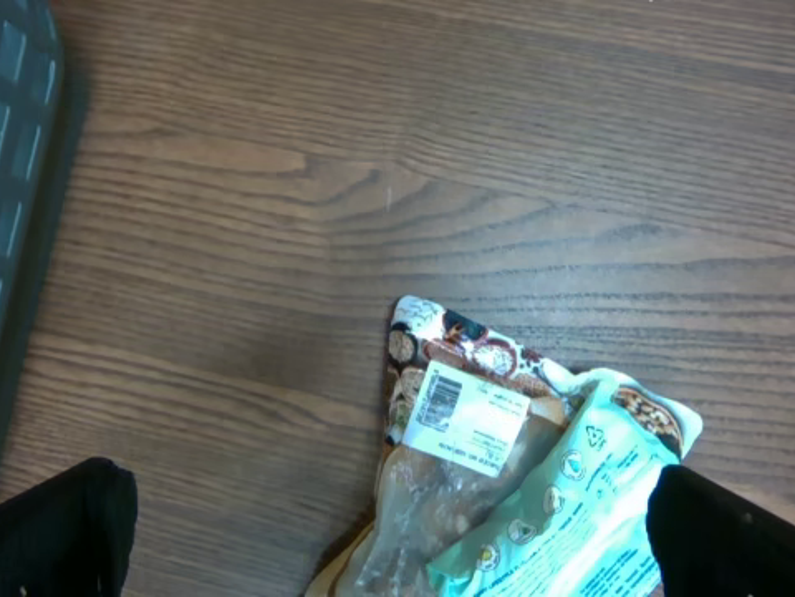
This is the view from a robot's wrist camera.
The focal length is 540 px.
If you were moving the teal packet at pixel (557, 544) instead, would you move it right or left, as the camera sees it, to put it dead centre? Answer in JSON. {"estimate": "left"}
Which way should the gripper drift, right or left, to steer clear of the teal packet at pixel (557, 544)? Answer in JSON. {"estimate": "left"}
